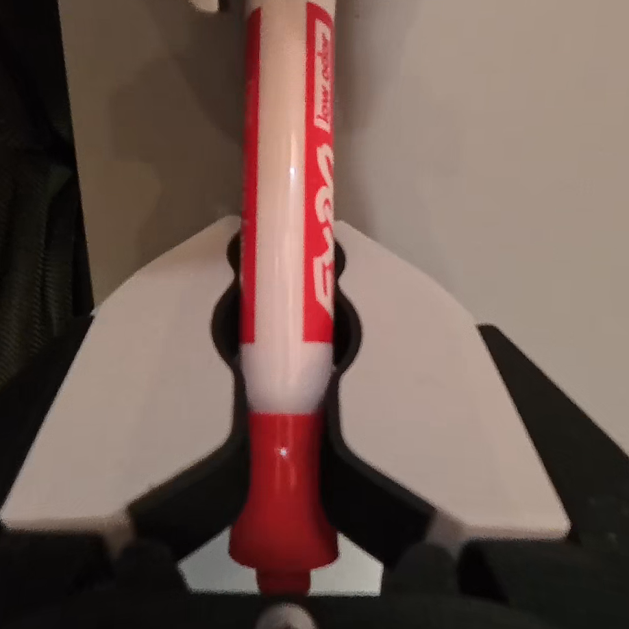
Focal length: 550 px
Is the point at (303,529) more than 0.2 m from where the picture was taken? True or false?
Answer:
false
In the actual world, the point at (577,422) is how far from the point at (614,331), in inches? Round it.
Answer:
4 in
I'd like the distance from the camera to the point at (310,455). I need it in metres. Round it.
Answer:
Estimated at 0.09 m.
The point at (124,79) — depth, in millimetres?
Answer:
It's 149 mm away.
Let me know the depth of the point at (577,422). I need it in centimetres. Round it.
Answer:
It's roughly 8 cm from the lens.
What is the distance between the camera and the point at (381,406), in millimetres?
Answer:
Looks like 82 mm.
